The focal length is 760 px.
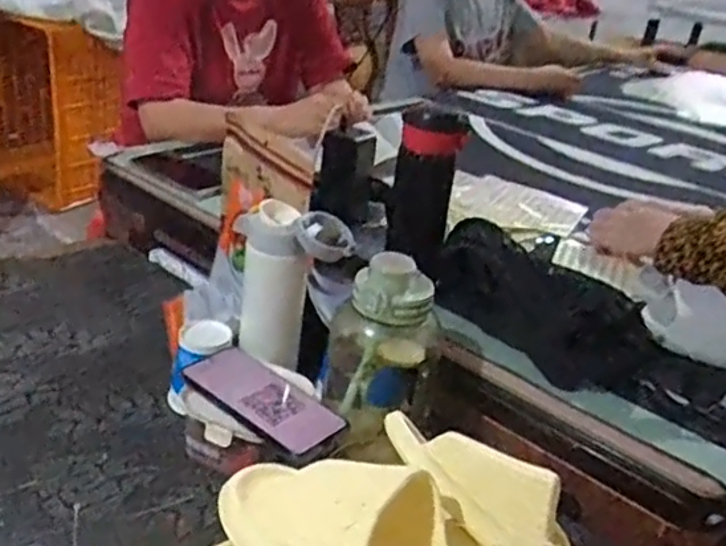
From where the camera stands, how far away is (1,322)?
2.948ft

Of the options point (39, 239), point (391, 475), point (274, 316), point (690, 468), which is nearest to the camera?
point (391, 475)

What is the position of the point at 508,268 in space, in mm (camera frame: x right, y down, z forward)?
(156, -5, 820)

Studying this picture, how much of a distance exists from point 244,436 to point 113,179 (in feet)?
1.953

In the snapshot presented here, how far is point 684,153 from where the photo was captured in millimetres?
1611

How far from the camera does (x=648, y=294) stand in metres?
0.932

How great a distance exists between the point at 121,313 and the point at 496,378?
484mm

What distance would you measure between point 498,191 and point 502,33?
4.217 ft

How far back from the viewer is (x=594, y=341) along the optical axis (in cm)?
76.8

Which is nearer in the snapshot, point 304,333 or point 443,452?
point 443,452

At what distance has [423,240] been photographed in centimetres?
87.4

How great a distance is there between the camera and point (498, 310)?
824 millimetres

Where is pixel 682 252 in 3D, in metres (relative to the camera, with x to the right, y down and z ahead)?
(0.372, -0.024, 0.887)

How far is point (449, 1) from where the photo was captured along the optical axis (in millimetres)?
2064

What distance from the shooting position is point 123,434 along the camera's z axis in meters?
0.761

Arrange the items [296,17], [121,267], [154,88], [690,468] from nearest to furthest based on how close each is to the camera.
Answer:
[690,468] < [121,267] < [154,88] < [296,17]

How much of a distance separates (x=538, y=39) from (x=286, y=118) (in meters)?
1.457

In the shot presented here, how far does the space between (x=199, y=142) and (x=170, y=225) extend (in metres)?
0.202

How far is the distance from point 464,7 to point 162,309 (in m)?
1.453

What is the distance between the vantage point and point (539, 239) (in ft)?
3.561

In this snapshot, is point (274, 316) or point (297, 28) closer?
point (274, 316)

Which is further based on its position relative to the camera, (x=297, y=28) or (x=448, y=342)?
(x=297, y=28)

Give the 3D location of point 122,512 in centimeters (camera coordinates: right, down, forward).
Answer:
(-21.1, 21.0, 66.8)
